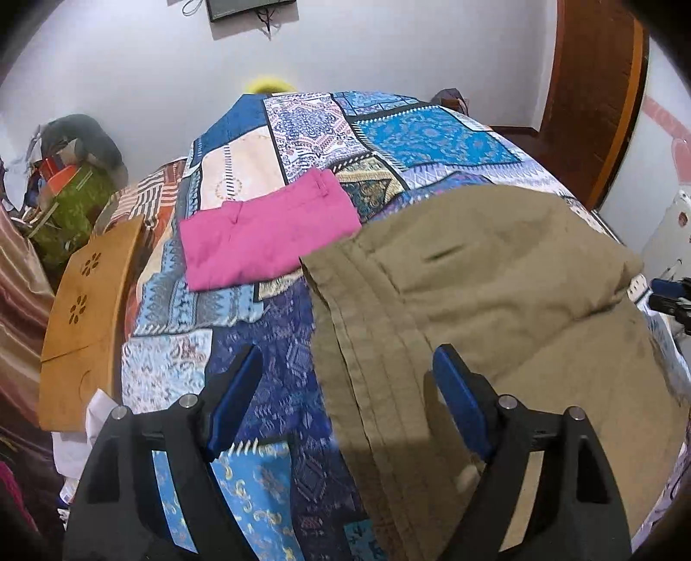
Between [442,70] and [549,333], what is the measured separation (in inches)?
68.21

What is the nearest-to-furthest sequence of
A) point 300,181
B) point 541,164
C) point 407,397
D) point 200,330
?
point 407,397 → point 200,330 → point 300,181 → point 541,164

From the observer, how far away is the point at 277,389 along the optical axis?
22.2 cm

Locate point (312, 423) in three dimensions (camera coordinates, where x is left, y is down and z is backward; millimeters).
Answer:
(25, 102, -168)

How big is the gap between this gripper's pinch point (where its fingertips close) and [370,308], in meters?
0.056

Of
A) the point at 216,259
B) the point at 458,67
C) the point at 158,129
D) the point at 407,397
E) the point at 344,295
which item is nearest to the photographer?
the point at 407,397

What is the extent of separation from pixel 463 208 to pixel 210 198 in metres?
0.417

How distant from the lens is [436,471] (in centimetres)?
10.2

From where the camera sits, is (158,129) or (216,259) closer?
(216,259)

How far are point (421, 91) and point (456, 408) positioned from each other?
5.694 ft

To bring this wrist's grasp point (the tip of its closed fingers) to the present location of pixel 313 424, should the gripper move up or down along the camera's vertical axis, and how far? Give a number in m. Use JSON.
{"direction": "down", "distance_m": 0.068}

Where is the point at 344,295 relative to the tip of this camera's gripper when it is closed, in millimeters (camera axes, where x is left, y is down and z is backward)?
(2, -22, -68)

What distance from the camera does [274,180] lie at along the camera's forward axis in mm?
448

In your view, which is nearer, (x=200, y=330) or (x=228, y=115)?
(x=200, y=330)

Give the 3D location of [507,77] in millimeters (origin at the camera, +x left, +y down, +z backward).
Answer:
(-1171, -1475, -1248)

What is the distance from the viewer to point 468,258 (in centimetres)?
19.7

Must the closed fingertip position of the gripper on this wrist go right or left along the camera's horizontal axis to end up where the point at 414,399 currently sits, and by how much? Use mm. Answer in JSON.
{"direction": "right", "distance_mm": 36}

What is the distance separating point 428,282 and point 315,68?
1.383 metres

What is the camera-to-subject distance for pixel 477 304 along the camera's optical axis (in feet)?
0.519

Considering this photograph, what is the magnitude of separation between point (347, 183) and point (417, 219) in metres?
0.182

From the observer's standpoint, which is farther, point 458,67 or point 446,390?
point 458,67

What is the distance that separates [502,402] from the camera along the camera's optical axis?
0.218 ft

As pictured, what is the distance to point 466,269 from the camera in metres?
0.189

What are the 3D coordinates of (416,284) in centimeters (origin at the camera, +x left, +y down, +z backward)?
(-5.0, 0.4, -19.0)

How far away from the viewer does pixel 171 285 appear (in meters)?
0.317

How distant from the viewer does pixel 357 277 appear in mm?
210
